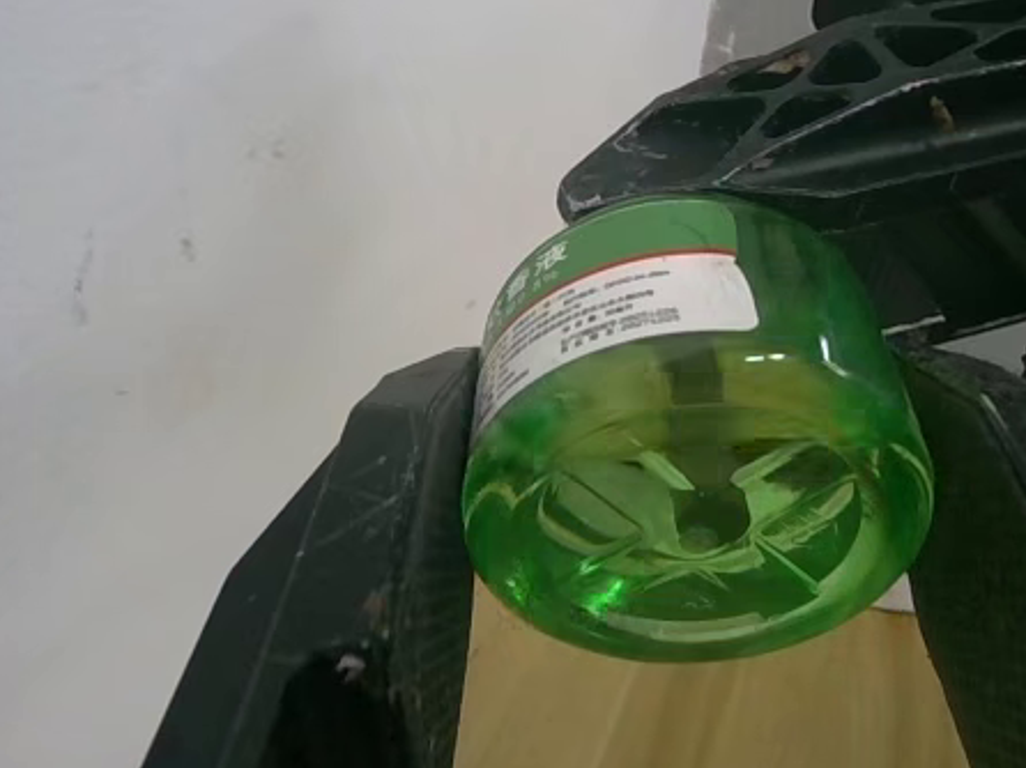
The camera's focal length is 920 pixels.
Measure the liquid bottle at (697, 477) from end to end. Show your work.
Physical size ~ 4.4 cm
Opposite edges: (697, 196), (697, 658)
Size in pixels = 658 - 196 = 462 px
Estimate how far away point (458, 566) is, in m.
0.078
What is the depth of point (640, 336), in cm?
7.2
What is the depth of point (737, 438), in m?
0.073
